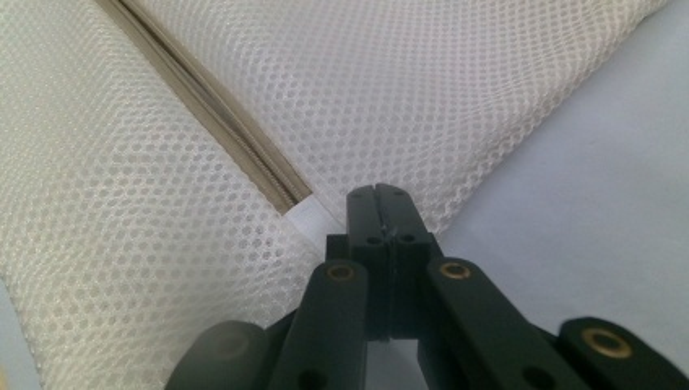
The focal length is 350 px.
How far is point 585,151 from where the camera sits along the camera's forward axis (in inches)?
5.16

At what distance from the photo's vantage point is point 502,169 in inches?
4.13

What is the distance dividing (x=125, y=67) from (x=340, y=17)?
0.098 metres

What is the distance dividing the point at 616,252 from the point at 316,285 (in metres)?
0.106

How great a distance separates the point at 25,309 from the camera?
86 millimetres

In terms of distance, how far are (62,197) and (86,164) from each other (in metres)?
0.012

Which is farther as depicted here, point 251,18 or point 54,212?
point 251,18

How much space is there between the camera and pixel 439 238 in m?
0.094

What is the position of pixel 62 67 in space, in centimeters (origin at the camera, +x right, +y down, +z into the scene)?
(-11.9, -5.4, 14.9)

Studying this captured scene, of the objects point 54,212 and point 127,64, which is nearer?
point 54,212

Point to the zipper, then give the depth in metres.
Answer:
(212, 104), 0.130 metres

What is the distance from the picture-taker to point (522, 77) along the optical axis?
12.6 cm

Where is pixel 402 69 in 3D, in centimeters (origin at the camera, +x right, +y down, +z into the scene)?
(2.2, -4.8, 13.6)

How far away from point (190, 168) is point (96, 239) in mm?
31

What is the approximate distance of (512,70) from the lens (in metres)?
0.131

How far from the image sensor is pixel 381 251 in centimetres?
7.4

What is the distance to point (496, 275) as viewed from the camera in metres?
0.113

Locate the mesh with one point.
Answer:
[407,80]
